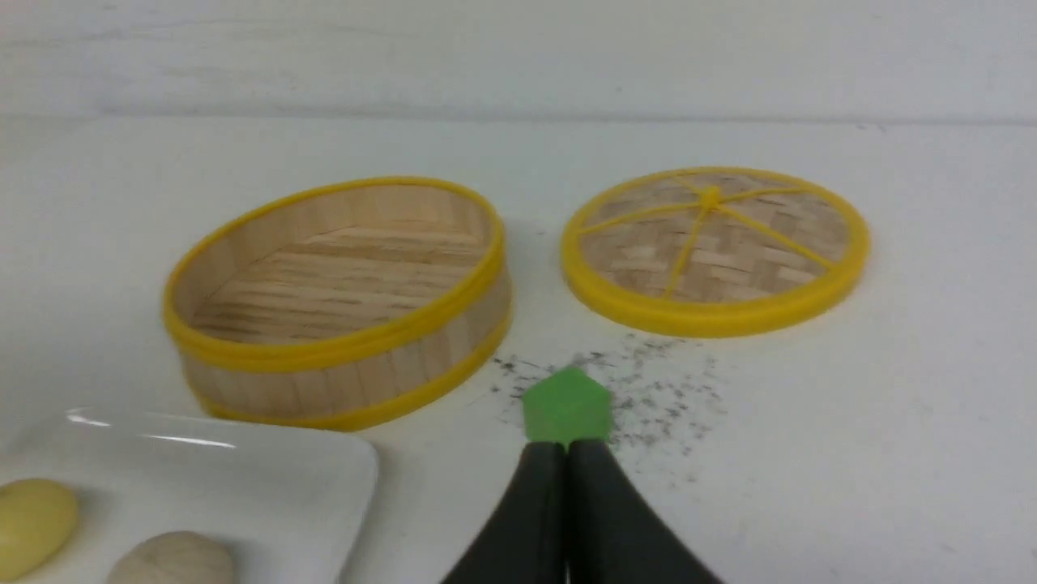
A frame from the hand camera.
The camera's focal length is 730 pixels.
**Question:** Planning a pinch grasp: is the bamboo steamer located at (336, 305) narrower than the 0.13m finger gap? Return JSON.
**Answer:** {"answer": false}

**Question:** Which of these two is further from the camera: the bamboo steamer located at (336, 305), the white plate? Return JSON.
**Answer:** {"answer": "bamboo steamer"}

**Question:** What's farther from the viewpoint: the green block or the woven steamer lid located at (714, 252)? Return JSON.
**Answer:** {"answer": "woven steamer lid"}

